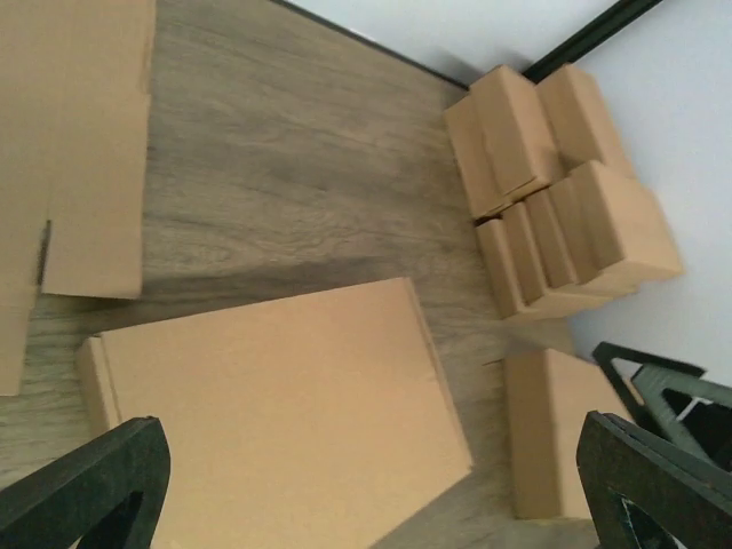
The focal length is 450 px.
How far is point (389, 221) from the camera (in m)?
0.526
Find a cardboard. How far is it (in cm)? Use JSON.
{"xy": [586, 132], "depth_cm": 62.2}
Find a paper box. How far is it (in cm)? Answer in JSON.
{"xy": [486, 199], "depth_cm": 62.6}
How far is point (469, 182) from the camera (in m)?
0.647
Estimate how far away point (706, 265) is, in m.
0.625
